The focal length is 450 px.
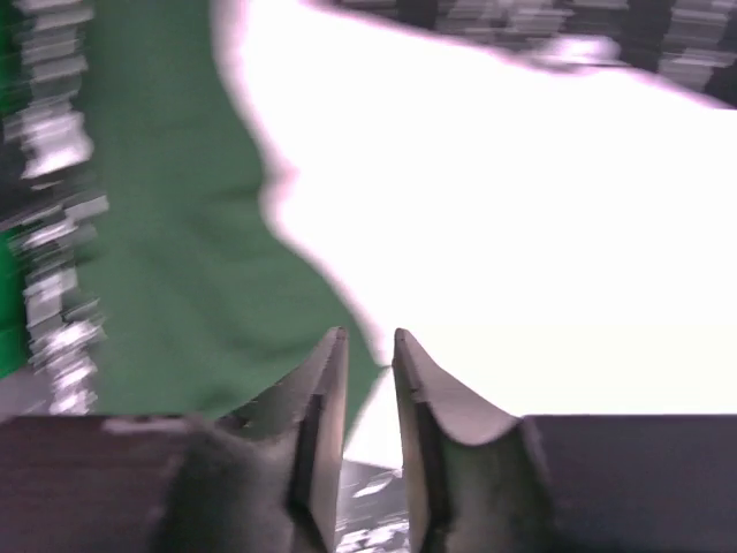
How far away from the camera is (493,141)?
0.659 ft

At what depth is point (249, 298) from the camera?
0.266 meters

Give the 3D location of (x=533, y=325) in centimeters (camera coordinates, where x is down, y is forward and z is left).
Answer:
(2.1, 21.5, -7.7)

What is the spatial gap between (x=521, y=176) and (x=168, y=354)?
246mm

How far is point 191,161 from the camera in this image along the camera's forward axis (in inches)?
10.05

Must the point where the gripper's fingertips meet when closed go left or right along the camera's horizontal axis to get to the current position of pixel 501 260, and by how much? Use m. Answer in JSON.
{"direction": "right", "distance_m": 0.062}

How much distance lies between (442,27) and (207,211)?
0.522 feet

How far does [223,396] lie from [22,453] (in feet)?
0.861

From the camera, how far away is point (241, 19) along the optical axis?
8.77 inches

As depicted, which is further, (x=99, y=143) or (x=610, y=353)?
(x=99, y=143)

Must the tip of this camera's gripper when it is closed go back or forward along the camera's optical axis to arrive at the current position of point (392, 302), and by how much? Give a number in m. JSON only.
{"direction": "forward", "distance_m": 0.087}

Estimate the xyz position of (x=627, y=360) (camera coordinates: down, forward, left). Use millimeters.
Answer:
(36, 206, -117)

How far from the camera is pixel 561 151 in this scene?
0.192 metres

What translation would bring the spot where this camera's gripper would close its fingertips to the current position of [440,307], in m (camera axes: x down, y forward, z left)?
(-0.006, 0.080, -0.036)

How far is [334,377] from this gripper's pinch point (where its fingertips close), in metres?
0.026

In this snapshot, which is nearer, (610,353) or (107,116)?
(610,353)

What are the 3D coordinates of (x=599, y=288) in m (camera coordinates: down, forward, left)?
(0.003, 0.201, -0.101)

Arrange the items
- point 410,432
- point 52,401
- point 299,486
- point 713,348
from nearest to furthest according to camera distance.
point 299,486, point 410,432, point 713,348, point 52,401

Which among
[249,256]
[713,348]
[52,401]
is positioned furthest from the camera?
[52,401]

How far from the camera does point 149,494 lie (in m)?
0.032

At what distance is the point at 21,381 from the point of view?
1.183ft

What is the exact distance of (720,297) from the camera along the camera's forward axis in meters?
0.190

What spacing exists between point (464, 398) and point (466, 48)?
0.167 metres

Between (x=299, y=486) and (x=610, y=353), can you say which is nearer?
(x=299, y=486)

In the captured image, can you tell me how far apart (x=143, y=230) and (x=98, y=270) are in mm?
52

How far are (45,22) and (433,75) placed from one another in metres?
0.230

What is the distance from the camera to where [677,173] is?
18.2cm
